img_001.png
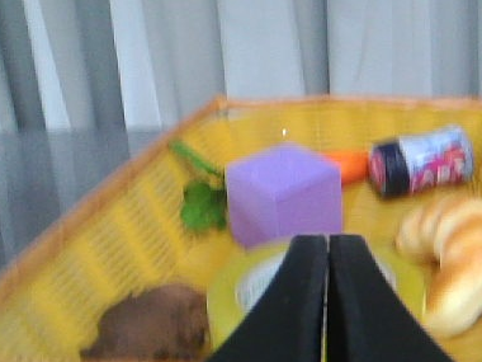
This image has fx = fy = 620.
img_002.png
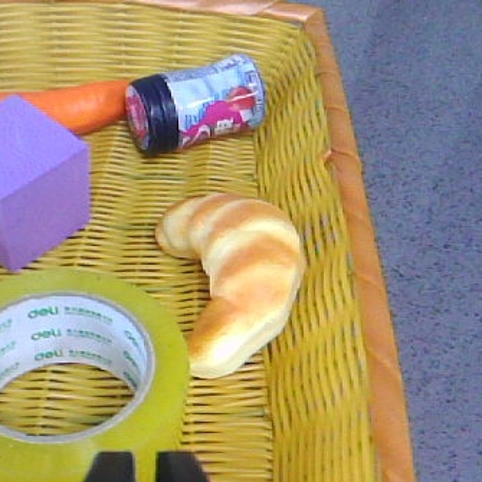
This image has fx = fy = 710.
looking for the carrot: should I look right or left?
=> Left
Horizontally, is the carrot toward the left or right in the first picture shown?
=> Right
